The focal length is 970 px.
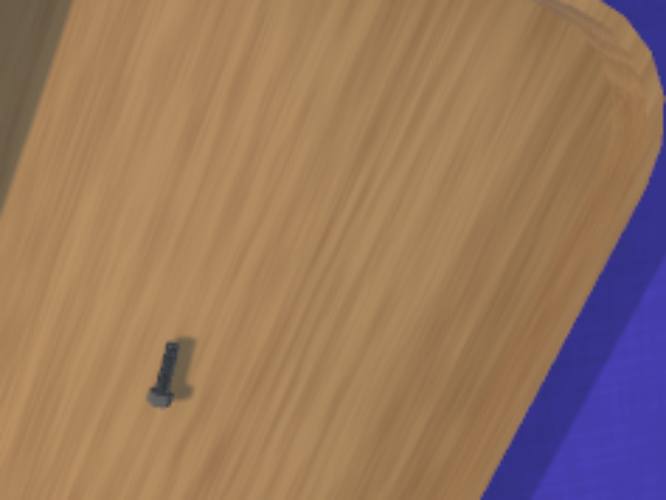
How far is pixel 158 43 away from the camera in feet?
1.01

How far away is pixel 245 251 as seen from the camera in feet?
1.08

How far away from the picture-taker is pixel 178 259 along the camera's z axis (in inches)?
12.79

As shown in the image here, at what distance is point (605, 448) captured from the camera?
0.38 metres

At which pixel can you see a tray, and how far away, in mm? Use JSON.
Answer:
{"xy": [243, 214], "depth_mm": 326}

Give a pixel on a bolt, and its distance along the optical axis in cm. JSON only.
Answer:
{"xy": [164, 377], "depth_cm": 32.8}

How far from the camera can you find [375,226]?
0.34 m
